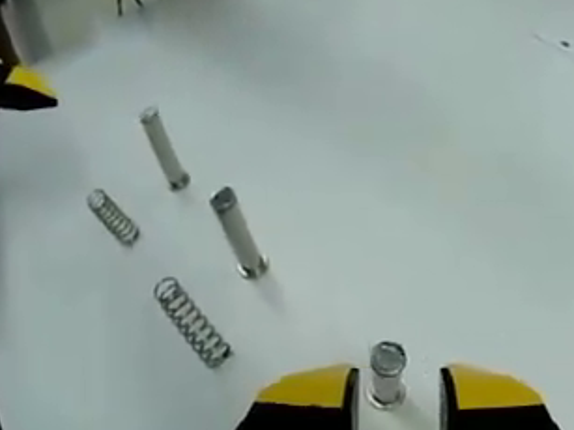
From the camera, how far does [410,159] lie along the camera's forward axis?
9.68 inches

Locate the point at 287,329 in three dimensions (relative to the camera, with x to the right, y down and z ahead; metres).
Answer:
(-0.002, 0.056, 0.189)

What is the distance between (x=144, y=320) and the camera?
0.207 metres

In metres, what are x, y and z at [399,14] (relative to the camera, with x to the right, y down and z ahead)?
(0.117, -0.227, 0.393)

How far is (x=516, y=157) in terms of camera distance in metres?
0.232

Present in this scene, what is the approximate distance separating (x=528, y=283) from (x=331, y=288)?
104mm

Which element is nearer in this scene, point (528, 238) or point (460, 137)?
point (528, 238)

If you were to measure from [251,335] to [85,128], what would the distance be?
0.890 feet

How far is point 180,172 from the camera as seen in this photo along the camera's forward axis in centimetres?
26.3

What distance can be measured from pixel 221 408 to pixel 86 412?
0.082 metres

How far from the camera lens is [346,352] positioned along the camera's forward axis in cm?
17.7

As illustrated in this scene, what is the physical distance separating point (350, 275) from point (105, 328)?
144 millimetres

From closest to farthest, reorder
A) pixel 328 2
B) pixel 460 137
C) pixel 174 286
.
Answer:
1. pixel 174 286
2. pixel 460 137
3. pixel 328 2

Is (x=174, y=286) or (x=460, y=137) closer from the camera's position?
(x=174, y=286)

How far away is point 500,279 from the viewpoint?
0.598 ft

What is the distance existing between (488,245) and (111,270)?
0.225 m

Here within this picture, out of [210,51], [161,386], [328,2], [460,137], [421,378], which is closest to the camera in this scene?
[421,378]

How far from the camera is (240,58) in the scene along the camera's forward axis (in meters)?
0.365

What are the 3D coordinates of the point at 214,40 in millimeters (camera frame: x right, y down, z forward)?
(-88, -188, 404)

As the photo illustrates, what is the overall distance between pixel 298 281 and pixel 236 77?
0.215 m

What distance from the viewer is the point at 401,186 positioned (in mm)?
234

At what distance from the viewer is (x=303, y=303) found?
0.645 ft
